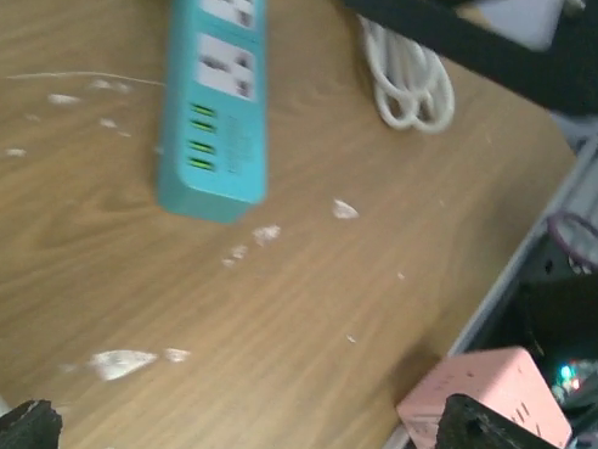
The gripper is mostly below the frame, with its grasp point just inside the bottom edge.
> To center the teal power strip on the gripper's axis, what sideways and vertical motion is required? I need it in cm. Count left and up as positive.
(1.6, 3.0)
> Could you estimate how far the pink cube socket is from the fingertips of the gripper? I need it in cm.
21.3
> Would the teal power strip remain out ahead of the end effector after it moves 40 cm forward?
no
